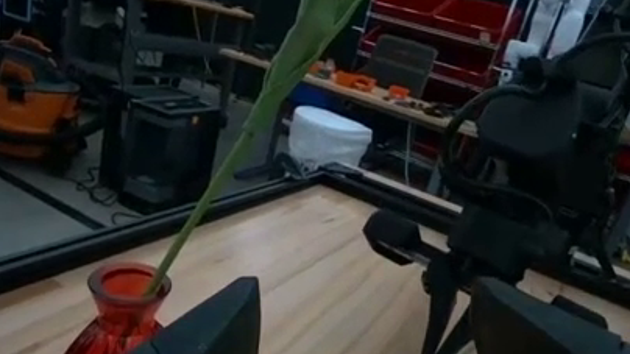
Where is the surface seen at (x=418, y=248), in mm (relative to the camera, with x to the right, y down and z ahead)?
(83, 58, 402)

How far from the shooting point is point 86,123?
2753mm

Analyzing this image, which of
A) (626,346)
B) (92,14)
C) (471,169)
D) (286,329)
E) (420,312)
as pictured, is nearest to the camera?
(626,346)

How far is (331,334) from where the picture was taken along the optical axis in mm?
432

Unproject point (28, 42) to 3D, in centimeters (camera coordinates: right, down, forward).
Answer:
(-149.8, -69.8, 271.6)

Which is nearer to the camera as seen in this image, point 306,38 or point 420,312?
point 306,38

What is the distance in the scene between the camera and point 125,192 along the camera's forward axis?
2577 mm

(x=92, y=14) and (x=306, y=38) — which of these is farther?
(x=92, y=14)

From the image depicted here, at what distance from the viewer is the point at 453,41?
3651 mm

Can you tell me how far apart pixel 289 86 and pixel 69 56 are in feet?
12.628

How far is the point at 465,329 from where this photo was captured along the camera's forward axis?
14.62 inches

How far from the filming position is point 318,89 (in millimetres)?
3104

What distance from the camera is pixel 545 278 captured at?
2.242 ft

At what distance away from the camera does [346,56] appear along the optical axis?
4.118 metres

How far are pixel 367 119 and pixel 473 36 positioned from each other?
3.473 ft

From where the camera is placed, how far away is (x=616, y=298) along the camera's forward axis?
26.04 inches

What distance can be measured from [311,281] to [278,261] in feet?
0.152

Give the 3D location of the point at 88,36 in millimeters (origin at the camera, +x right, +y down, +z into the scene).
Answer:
(-1608, -990, 3681)

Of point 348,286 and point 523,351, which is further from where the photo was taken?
point 348,286

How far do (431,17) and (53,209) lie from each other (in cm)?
275.2

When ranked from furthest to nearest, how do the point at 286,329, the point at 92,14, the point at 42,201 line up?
the point at 92,14 → the point at 42,201 → the point at 286,329

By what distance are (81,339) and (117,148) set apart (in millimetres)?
2530

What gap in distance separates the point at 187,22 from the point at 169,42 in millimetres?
381
